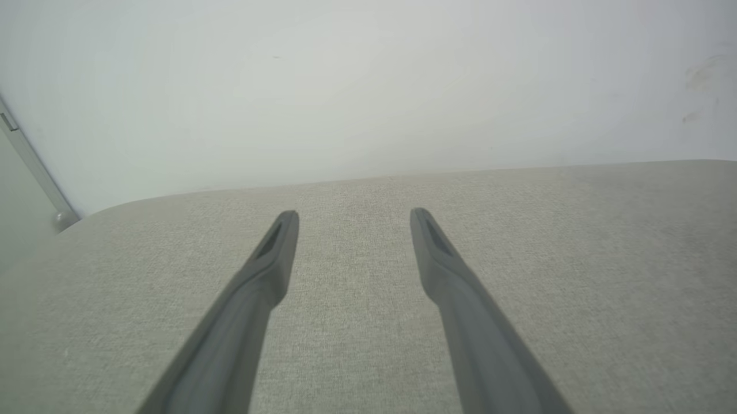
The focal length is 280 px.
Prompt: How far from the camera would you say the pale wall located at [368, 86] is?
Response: Roughly 0.519 meters.

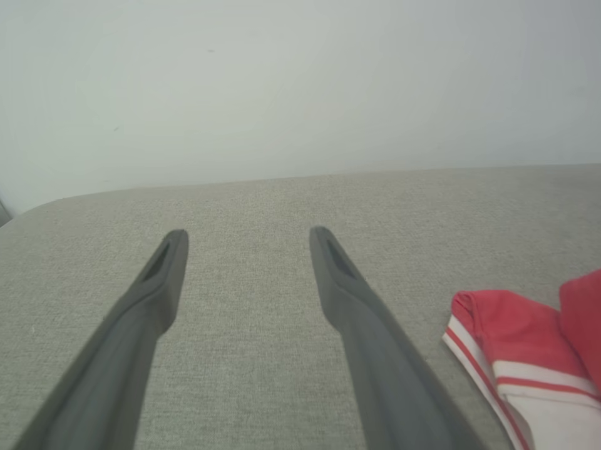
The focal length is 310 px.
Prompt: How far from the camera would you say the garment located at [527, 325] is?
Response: Roughly 0.186 meters.

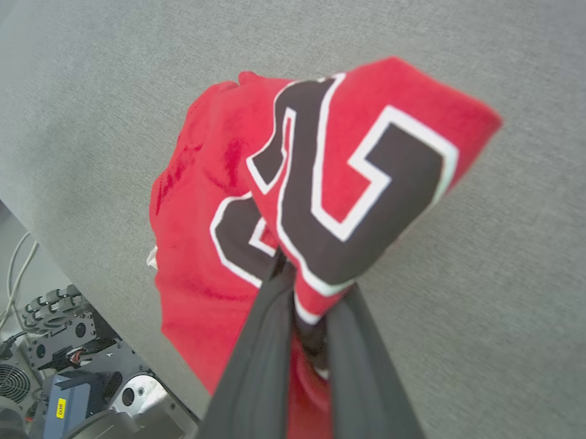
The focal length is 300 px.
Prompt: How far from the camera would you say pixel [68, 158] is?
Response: Roughly 0.321 meters.

